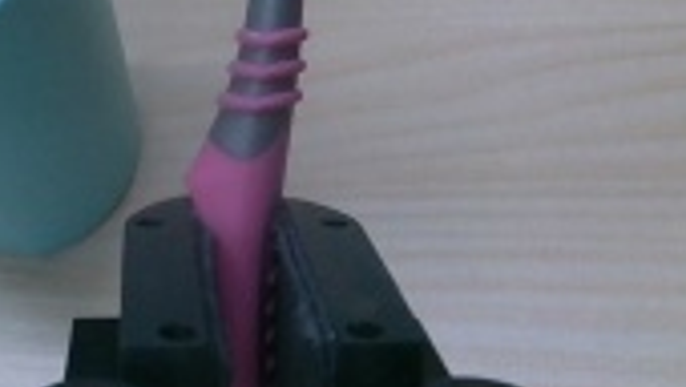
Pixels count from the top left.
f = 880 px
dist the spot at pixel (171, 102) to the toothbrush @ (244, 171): 0.172 m
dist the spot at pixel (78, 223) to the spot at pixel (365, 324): 0.167 m
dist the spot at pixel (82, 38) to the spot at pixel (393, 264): 0.101 m
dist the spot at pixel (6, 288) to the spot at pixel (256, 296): 0.160 m
